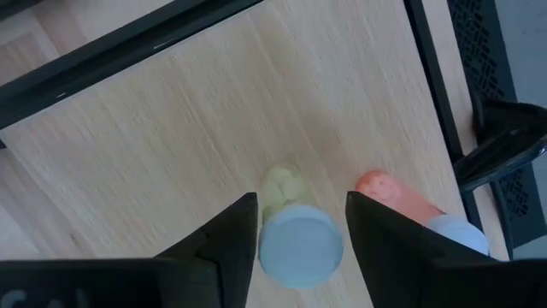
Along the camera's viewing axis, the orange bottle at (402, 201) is 5.7 in out.
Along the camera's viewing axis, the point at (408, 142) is 5.7 in out.
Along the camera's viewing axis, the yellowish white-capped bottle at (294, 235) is 3.3 in out.
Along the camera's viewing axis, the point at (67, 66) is 5.6 in out.
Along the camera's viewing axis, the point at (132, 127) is 5.2 in out.
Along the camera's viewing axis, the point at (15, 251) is 7.6 in out.
